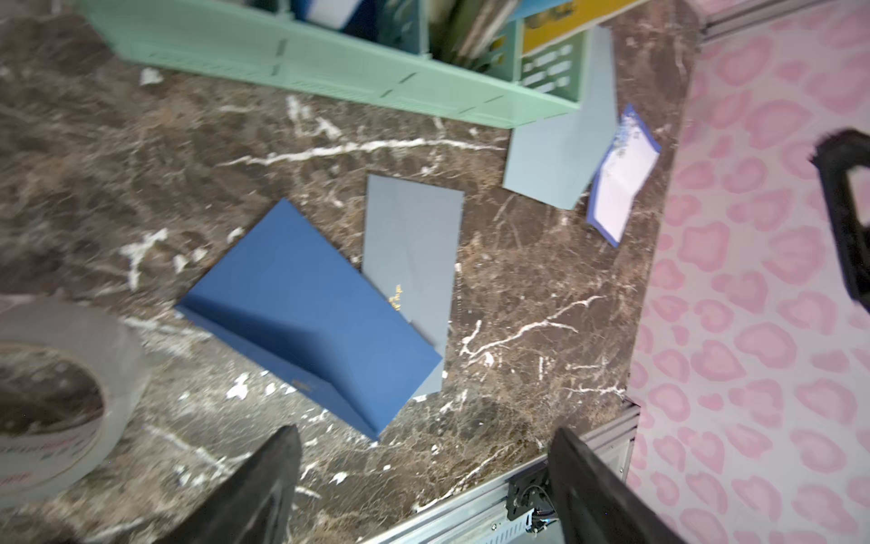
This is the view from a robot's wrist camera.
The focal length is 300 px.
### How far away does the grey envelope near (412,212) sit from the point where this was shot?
30 centimeters

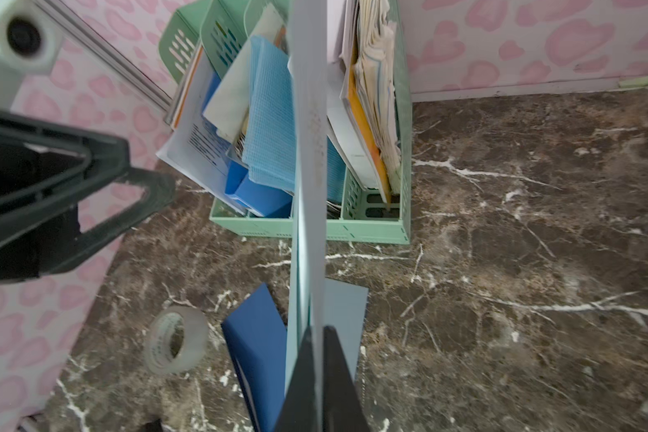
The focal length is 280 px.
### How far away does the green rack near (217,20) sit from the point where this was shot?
40 centimeters

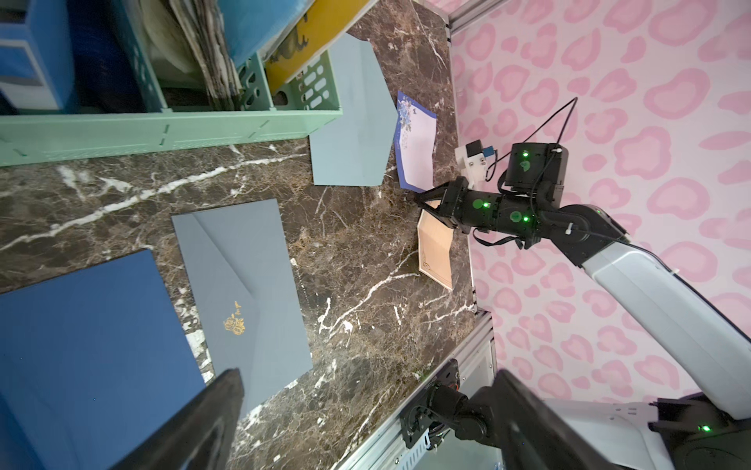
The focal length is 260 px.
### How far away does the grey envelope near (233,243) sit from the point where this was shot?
29 centimeters

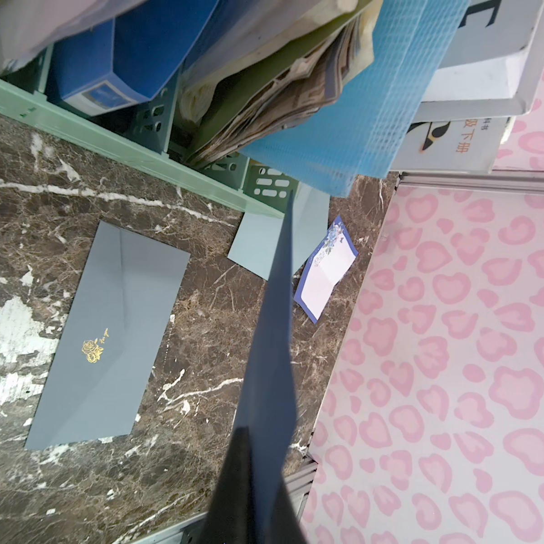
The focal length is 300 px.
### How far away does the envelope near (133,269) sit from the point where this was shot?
33 centimeters

